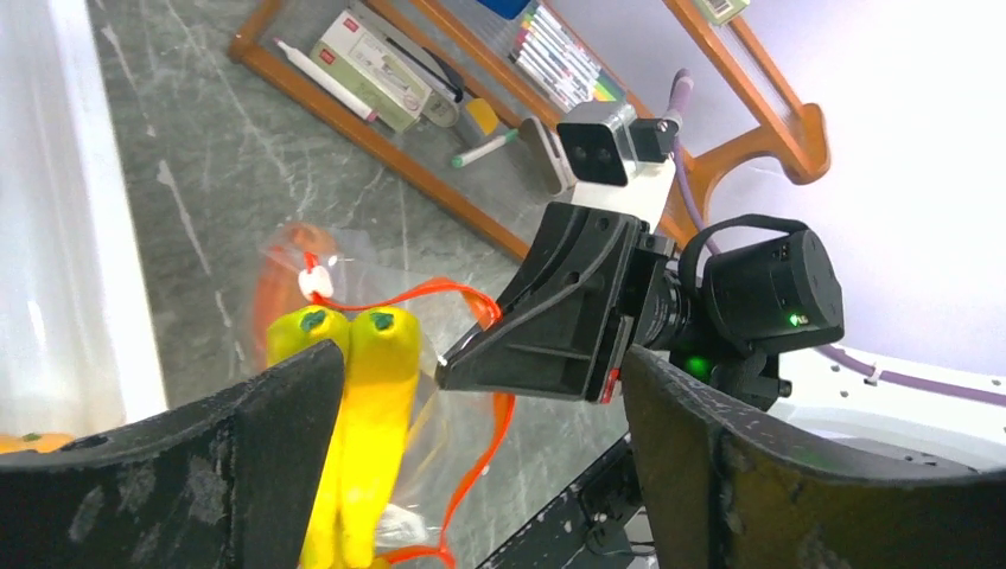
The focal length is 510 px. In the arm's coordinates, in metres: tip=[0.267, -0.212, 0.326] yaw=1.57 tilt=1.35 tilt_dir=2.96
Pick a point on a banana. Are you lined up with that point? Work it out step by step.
Banana: at (382, 370)
Spot straight below the gripper: (375, 384)
Offset right in the picture ≈ 0.001 m
Offset up in the picture ≈ 0.006 m
Picture right, in the arm's axes = (cos(yaw), sin(yaw)) = (cos(1.57), sin(1.57)) = (0.001, 1.000)
Picture up, in the arm's axes = (-sin(yaw), cos(yaw)) = (-1.000, 0.001)
Move = offset right × picture right + offset up × picture up = 0.001 × (0.001, 1.000) + 0.006 × (-1.000, 0.001) = (-0.006, 0.001) m
Target = tip + move = (0.267, -0.212) + (-0.006, 0.001) = (0.261, -0.211) m
Length of the move = √((-0.006)² + 0.001²) = 0.006 m
Lined up (within 0.02 m)? 0.006 < 0.02, so yes
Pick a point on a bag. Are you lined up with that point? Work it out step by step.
Bag: at (459, 421)
Spot straight below the gripper: (375, 384)
Offset right in the picture ≈ 0.213 m
Offset up in the picture ≈ 0.034 m, after correcting for the viewing angle (in raw pixels, the point is below the landing spot)
Picture right, in the arm's axes = (cos(yaw), sin(yaw)) = (cos(1.57), sin(1.57)) = (0.001, 1.000)
Picture up, in the arm's axes = (-sin(yaw), cos(yaw)) = (-1.000, 0.001)
Move = offset right × picture right + offset up × picture up = 0.213 × (0.001, 1.000) + 0.034 × (-1.000, 0.001) = (-0.034, 0.213) m
Target = tip + move = (0.267, -0.212) + (-0.034, 0.213) = (0.233, 0.001) m
Length of the move = √((-0.034)² + 0.213²) = 0.216 m
Lined up (within 0.02 m)? 0.216 ≥ 0.02, so no
